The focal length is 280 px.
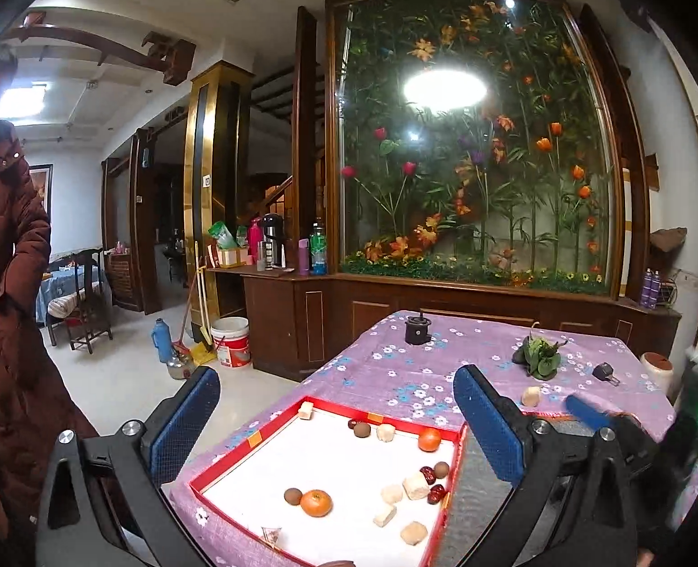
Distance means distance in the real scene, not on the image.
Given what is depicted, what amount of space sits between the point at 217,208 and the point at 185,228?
16.66 inches

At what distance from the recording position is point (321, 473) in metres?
0.292

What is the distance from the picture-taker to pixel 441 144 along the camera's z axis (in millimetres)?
1361

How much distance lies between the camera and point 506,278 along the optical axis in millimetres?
1369

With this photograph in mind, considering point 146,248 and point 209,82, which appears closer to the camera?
point 209,82

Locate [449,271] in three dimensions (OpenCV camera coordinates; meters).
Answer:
(0.568, -0.068, 1.497)

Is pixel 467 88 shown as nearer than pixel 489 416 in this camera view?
No

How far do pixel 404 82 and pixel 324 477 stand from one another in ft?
6.035

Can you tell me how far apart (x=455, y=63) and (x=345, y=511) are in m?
1.955

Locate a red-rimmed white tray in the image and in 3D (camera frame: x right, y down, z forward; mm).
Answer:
(331, 409), at (-27, 205, 423)

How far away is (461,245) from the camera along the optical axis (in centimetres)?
146.4

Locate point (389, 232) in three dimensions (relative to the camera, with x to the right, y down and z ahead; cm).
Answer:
(23.8, -29.9, 160.3)

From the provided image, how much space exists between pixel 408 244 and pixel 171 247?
4.274 meters

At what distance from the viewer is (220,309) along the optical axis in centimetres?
211.2

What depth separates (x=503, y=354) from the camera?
2.010ft

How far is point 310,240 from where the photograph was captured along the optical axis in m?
1.673

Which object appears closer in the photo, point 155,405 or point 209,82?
point 155,405

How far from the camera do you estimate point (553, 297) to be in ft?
3.969
